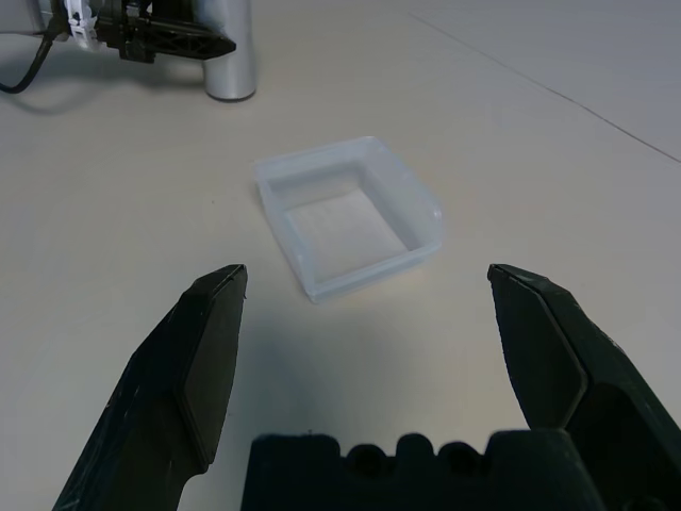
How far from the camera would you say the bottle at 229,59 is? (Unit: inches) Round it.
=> Close to 16 in.
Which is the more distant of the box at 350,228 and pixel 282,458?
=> The box at 350,228 is further away.
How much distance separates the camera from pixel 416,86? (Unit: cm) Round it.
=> Roughly 48 cm from the viewpoint.
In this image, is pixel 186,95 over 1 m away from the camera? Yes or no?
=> no
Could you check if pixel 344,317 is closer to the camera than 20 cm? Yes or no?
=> no
